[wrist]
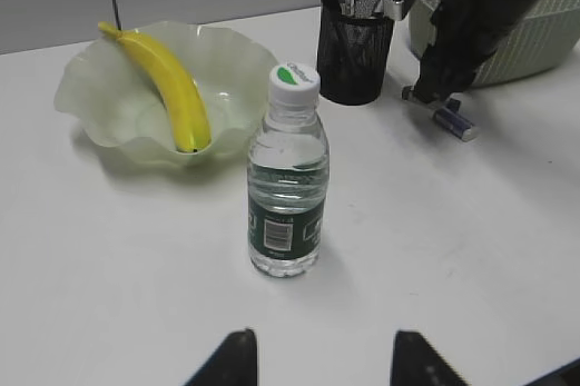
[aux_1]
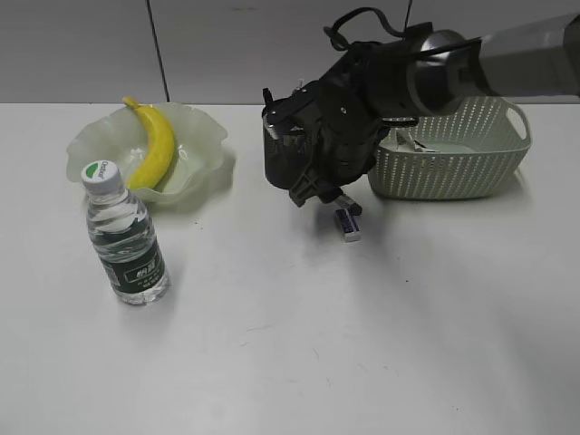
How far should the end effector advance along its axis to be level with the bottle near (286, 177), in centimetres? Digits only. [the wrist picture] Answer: 24.5
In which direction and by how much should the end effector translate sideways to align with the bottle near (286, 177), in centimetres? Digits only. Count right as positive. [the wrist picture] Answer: -2.1
